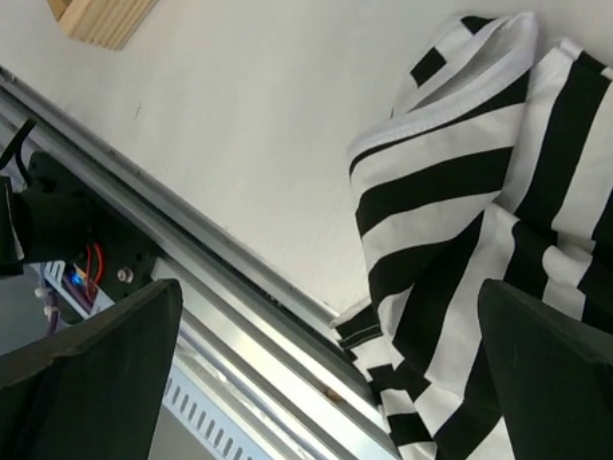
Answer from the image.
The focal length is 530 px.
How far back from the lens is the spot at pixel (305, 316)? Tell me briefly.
Roughly 37.2 cm.
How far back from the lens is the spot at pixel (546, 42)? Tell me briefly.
Roughly 27.2 cm.
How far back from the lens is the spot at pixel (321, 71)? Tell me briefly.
Roughly 35.4 cm.
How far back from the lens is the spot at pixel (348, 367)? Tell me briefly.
Roughly 35.8 cm.
